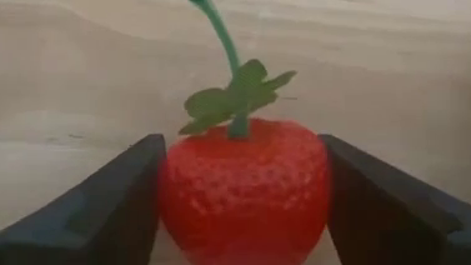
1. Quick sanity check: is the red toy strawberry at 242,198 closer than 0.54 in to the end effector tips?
nope
